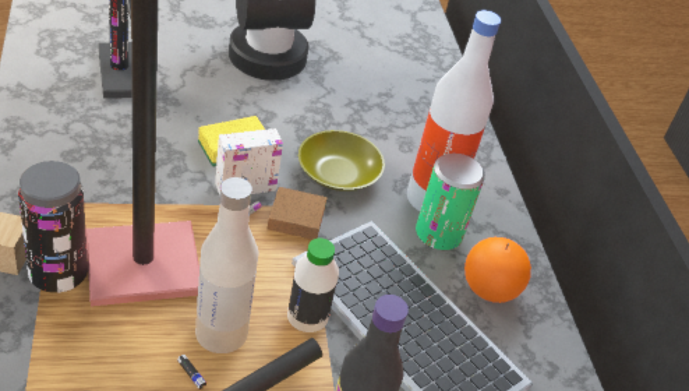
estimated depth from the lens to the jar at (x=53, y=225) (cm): 95.3
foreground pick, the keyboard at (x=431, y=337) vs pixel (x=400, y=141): keyboard at (x=431, y=337)
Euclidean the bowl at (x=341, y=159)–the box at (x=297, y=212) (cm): 14.8
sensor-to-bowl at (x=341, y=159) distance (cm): 127.3
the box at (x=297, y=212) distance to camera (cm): 115.7
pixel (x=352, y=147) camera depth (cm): 128.1
